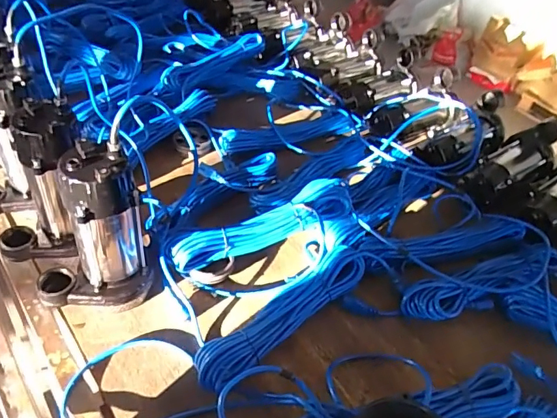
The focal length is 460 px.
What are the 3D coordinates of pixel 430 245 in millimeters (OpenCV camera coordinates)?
(298, 72, 901)

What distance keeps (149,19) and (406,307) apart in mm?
1308

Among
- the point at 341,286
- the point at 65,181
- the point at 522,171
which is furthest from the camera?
the point at 522,171

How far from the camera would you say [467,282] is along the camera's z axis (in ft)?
2.658

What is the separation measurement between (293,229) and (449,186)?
42.4 cm

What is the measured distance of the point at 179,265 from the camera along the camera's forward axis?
740 millimetres

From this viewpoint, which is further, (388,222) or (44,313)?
(388,222)

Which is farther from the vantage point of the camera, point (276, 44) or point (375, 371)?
point (276, 44)

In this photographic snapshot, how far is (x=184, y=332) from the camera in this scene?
718 mm

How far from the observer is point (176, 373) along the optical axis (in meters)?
0.662

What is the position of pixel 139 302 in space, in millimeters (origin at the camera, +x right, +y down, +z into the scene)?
(-230, 156, 742)

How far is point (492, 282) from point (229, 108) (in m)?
0.822

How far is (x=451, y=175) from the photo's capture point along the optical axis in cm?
105.8

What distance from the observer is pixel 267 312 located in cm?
71.4

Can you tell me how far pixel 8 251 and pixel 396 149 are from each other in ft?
2.710

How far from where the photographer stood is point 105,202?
1.914 feet

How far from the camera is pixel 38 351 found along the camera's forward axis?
1.395 meters

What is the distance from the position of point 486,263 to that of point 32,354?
131.5 centimetres

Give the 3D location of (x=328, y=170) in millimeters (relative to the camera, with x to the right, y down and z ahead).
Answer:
(113, -87, 1048)

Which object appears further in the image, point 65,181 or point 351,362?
point 351,362

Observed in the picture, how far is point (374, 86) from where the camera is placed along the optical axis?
1.306m

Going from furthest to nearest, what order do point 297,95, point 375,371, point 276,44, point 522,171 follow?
point 276,44, point 297,95, point 522,171, point 375,371

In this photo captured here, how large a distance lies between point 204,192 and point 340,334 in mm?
388
